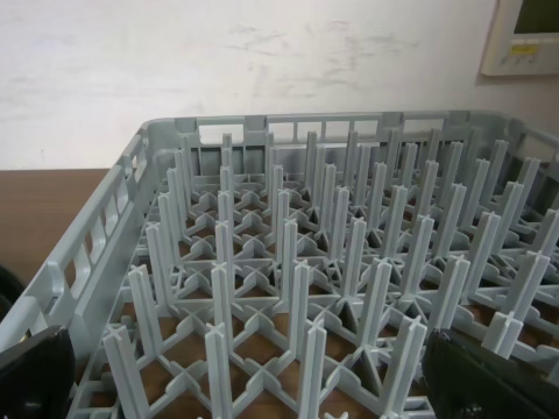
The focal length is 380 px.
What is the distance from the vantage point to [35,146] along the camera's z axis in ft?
1.915

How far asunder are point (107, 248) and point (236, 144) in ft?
0.866

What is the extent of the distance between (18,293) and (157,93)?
13.89 inches

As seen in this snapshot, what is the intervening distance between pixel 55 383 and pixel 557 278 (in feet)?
1.386

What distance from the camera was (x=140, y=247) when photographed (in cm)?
38.4

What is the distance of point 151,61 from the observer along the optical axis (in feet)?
1.781

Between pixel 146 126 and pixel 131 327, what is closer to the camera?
pixel 131 327

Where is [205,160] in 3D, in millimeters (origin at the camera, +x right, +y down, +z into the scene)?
(-104, -69, 524)

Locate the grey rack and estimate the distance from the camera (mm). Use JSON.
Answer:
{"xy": [346, 268], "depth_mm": 321}

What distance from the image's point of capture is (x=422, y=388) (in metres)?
0.272

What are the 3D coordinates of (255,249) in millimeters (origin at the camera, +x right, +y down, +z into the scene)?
(-25, 42, 392)

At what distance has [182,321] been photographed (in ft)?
0.960

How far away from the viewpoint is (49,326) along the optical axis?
218 millimetres

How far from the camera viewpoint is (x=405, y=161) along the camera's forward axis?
18.72 inches

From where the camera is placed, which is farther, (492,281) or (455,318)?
(492,281)

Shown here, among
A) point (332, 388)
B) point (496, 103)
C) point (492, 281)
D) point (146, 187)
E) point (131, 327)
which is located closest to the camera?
point (332, 388)

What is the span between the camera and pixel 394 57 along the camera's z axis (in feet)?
1.892

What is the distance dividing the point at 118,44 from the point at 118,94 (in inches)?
2.84
